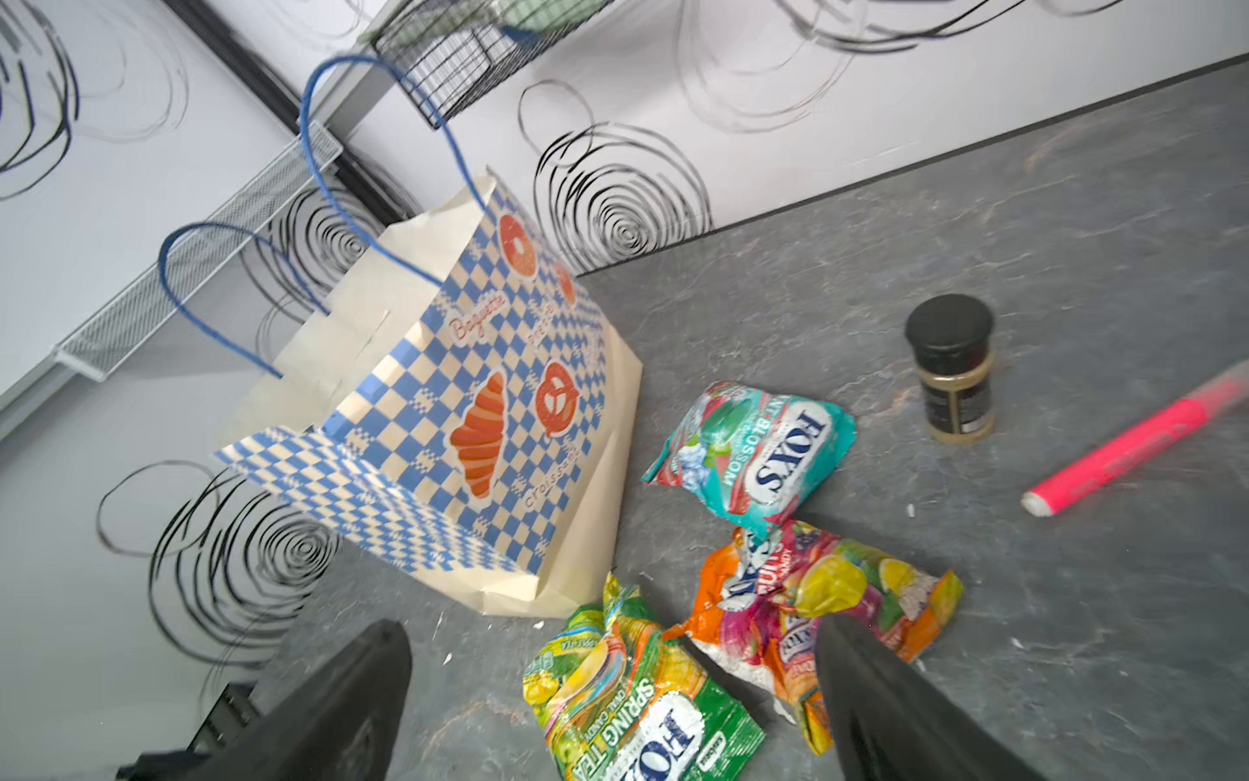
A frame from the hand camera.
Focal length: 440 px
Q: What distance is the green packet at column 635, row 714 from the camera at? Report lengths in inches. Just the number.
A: 11.4
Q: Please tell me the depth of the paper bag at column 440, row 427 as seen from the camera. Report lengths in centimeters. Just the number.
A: 24.7
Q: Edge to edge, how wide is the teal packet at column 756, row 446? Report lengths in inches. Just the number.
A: 4.9
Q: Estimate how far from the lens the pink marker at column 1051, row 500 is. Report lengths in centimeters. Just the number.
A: 25.2
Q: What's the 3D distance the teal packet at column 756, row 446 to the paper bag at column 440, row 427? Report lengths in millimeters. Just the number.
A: 231
